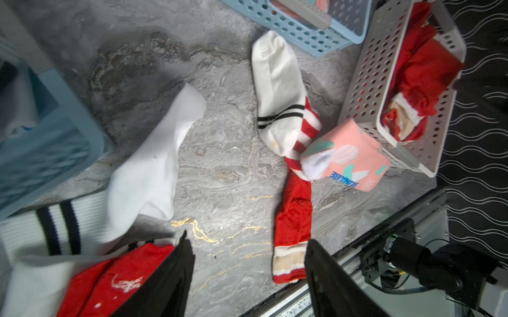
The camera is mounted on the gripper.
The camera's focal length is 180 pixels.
Q: Hey, is the white basket at (369,87) off to the right of your fingertips? Reply YES or NO.
A: YES
Q: If I nudge the gripper to the left, will it move away from the blue basket at (346,32)? Reply YES or NO.
A: YES
Q: To steer the gripper away from the white basket at (369,87), which vertical direction in the image is correct?
A: down
Q: To land on the blue basket at (346,32), should the white basket at (369,87) move up or down on screen?
A: up
